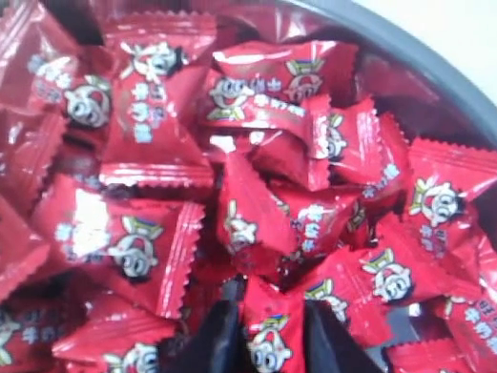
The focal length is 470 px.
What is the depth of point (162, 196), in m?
0.126
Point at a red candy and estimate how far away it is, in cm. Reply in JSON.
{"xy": [271, 315], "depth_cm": 10.3}
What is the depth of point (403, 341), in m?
0.151
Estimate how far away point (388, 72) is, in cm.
14.0
